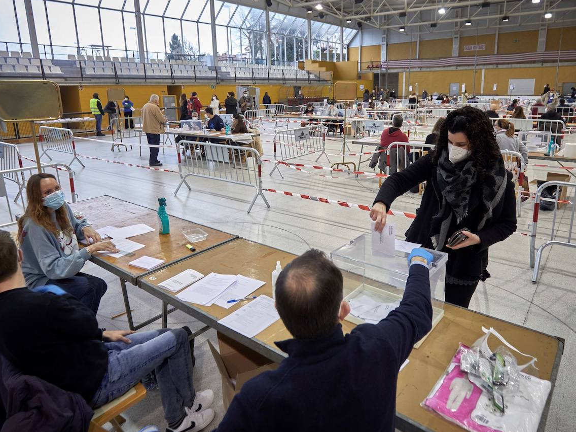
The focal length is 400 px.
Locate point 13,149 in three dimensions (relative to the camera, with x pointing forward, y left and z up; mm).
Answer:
(6870, 4867, 1183)

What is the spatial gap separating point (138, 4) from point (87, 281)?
24.0m

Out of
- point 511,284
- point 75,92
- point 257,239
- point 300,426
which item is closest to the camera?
point 300,426

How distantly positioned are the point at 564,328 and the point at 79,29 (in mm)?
25149

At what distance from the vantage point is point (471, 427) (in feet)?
4.64

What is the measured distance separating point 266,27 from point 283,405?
3309 centimetres

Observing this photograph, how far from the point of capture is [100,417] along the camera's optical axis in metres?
1.89

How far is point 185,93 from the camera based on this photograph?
23.4 metres

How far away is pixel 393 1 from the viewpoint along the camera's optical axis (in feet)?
108

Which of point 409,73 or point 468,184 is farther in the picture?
point 409,73

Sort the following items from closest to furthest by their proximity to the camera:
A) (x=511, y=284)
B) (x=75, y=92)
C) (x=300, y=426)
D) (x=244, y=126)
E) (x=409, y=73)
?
1. (x=300, y=426)
2. (x=511, y=284)
3. (x=244, y=126)
4. (x=75, y=92)
5. (x=409, y=73)

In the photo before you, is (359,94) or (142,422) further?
(359,94)

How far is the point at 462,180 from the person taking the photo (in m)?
2.22

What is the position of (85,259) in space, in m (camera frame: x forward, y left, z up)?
(2.94, 1.53, -0.33)

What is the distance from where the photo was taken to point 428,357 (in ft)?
5.87

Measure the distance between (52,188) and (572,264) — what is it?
209 inches

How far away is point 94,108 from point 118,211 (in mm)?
14430

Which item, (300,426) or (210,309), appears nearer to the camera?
(300,426)

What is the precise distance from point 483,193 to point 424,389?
1180 mm

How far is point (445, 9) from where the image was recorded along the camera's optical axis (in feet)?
97.4

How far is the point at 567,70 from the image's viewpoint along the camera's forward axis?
30085mm

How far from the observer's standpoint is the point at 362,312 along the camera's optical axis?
6.81ft

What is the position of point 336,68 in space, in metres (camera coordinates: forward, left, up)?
(36.21, -4.38, 13.46)
